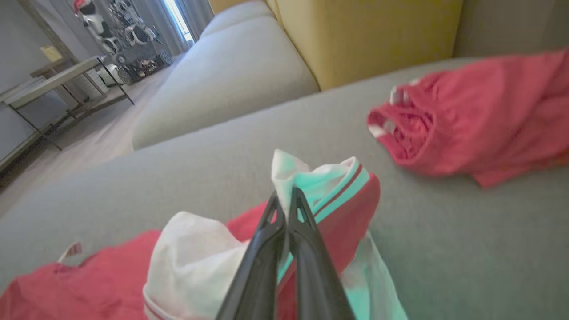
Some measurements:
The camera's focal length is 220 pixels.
21 cm — is pixel (504,302) closer than that to the camera? Write 1 for yes and 0 for no.
1
Pixel (222,61) and pixel (310,141): which of them is farther from the lens?
Pixel (222,61)
What distance is there between pixel (138,185) and pixel (222,61) (cm)?
~63.7 cm
Is pixel (138,185) or pixel (514,254) the nearer one?
Pixel (514,254)
